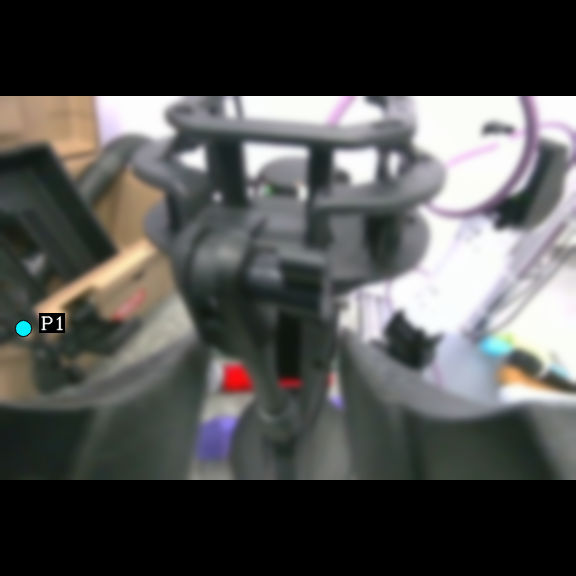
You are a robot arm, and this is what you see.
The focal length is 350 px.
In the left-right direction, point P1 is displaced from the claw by 8.1 inches to the left.
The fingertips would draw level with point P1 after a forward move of 2.6 inches.
